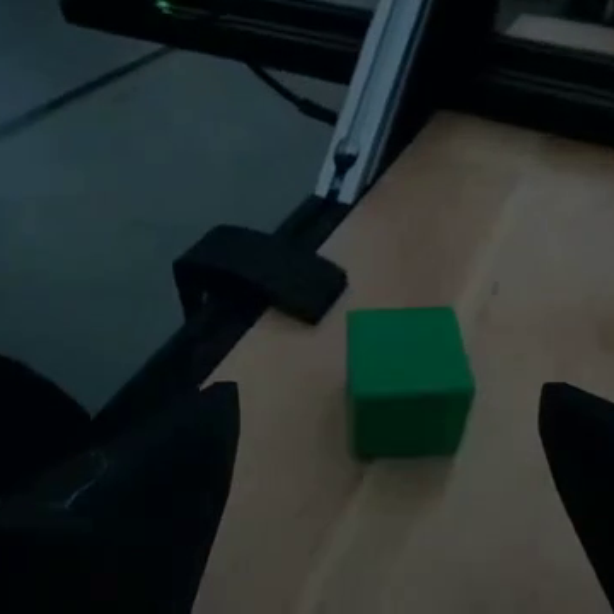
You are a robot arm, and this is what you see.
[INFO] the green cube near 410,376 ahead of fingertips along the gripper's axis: 1.1 inches
